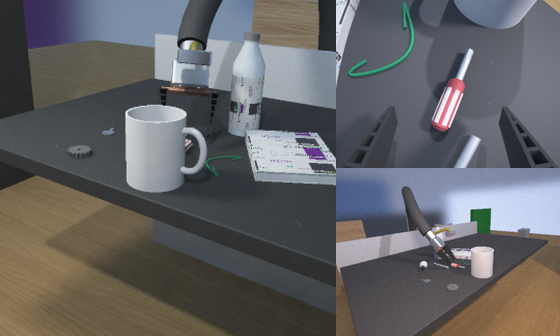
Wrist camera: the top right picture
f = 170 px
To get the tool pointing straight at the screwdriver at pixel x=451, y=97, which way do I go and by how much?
Right: 3 millimeters, up: 3 millimeters
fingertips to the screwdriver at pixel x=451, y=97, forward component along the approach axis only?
20 millimeters
